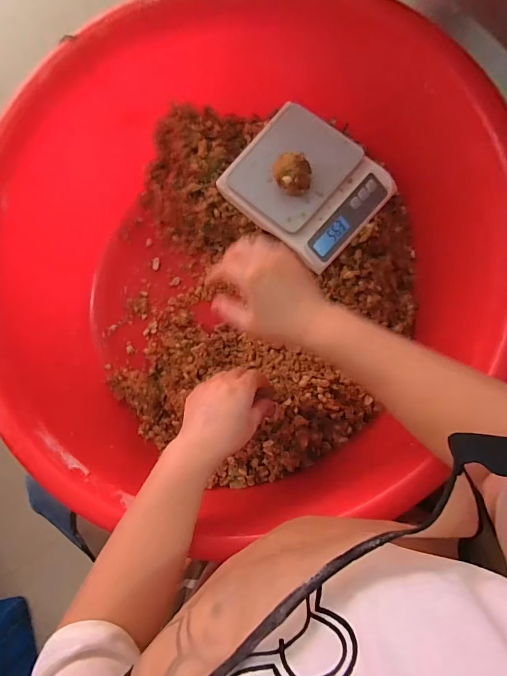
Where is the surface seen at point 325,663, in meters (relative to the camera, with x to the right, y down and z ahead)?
(0.037, 0.171, 0.191)

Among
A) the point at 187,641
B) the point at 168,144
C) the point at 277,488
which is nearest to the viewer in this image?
the point at 187,641

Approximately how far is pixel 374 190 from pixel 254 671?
0.538 metres

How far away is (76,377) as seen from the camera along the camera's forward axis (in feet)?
1.870

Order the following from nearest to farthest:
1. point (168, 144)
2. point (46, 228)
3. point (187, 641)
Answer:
point (187, 641)
point (46, 228)
point (168, 144)

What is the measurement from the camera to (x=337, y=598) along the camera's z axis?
0.718 ft

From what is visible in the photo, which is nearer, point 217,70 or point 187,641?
point 187,641

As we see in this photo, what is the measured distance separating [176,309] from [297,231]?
8.82 inches

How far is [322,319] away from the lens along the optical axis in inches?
15.79

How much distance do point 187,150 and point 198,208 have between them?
7.5 cm

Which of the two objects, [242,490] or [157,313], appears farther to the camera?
[157,313]

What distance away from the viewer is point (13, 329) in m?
0.517

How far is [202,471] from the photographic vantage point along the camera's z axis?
0.405m

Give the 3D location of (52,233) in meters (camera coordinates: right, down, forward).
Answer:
(-0.284, -0.138, 0.584)

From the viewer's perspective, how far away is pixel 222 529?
1.379 feet

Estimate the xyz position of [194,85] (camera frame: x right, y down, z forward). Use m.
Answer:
(-0.084, -0.327, 0.602)

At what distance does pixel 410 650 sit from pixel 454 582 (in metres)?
0.053

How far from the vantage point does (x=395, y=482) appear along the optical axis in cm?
40.5

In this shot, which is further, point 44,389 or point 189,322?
point 189,322

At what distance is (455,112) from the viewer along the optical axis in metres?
0.486

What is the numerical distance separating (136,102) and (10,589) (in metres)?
1.258

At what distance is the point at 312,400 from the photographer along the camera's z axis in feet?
1.733

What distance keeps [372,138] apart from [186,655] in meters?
0.615
